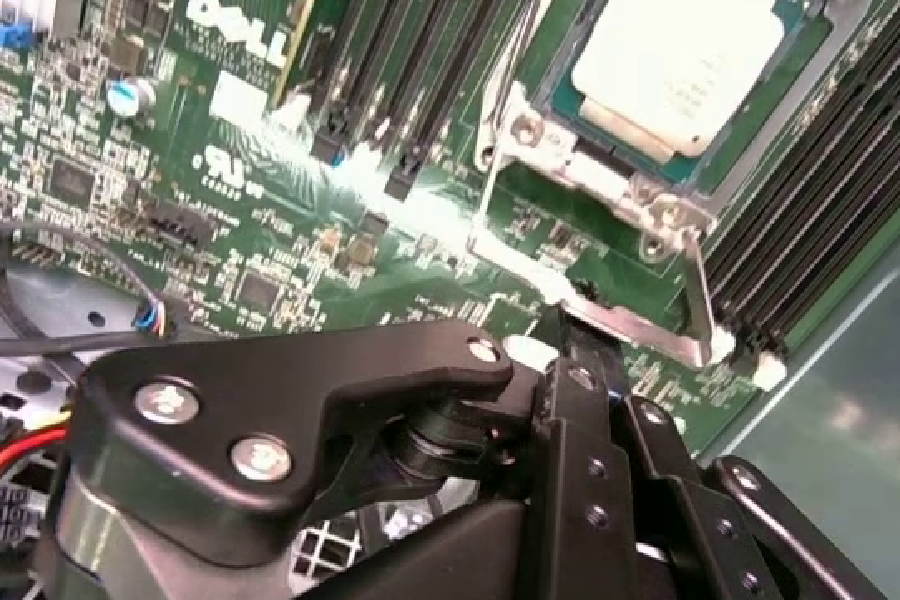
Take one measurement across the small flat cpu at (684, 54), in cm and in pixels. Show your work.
Real size ~ 4.3 cm
Edge pixels: (603, 10), (749, 90)
Size in the image = sqrt((749 - 603)**2 + (90 - 10)**2) = 166 px
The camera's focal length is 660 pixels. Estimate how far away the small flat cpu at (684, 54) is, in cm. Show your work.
Distance = focal length * real size / size in the image = 660 * 4.3 / 166 = 17.1 cm
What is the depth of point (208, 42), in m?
0.169
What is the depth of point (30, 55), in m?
0.171
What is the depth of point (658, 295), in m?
0.209
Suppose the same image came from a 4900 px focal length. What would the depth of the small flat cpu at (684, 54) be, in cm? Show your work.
Distance = focal length * real size / size in the image = 4900 * 4.3 / 166 = 126.9 cm
